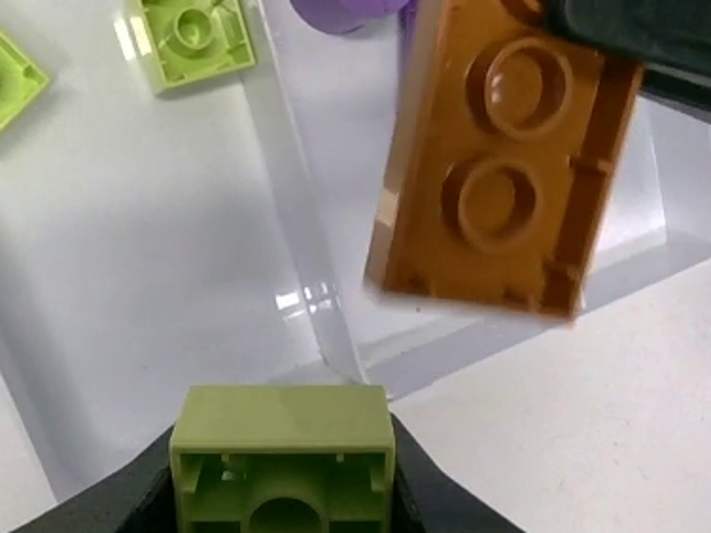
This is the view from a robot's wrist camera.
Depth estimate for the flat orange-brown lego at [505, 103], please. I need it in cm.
It's 10.6 centimeters away.
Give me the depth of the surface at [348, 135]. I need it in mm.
The depth is 286 millimeters.
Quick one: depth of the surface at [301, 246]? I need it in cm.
Close to 27.6 centimeters.
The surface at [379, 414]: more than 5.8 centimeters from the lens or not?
Yes
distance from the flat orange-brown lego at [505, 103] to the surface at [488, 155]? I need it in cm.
Close to 0.7 centimeters.
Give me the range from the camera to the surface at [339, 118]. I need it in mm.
That's 284 millimeters.
